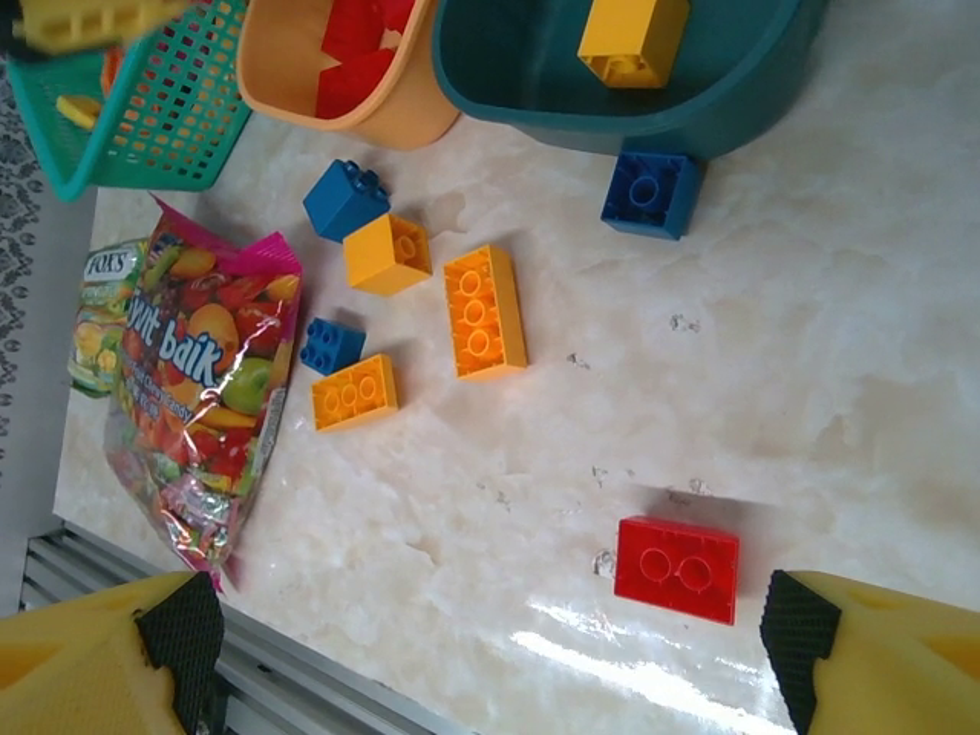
Operator: Moving the blue lego at <334, 345> away from the photo's centre by pulling: which side is the puller on, left or right?
Robot: left
Operator: After turning the image 90 degrees clockwise, is the small blue four-stud plastic brick at <654, 187> above or below the blue lego at <334, 345>?
Robot: below
Operator: Which half of the frame is the better place to drop a tool that must not touch the small blue four-stud plastic brick at <654, 187>, right or left?
Robot: left
Operator: Looking from the bottom of the picture upward, is the red lego at <679, 567> seen earlier than the small blue four-stud plastic brick at <654, 187>?
Robot: yes
Operator: Which is safer from a crop that removes the bottom part of the photo, the red lego at <679, 567> or the blue lego at <334, 345>?
Robot: the blue lego
